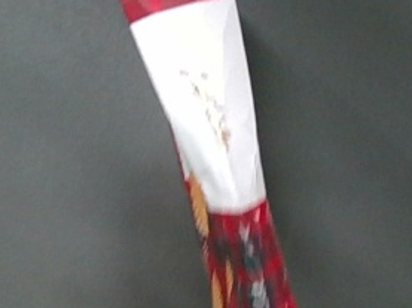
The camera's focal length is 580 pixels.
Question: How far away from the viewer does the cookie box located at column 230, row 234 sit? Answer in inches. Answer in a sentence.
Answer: The cookie box located at column 230, row 234 sits 8.3 inches from the camera.

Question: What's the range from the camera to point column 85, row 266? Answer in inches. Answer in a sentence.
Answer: The camera is separated from point column 85, row 266 by 12.7 inches.

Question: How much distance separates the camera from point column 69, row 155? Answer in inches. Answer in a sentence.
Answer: Along the camera's viewing axis, point column 69, row 155 is 12.4 inches out.

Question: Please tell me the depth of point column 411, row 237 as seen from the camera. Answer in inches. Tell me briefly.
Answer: Point column 411, row 237 is at a depth of 12.5 inches.

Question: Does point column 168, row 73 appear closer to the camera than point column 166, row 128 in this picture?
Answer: Yes.

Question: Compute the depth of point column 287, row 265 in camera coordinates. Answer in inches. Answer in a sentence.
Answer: The image puts point column 287, row 265 at a depth of 12.6 inches.

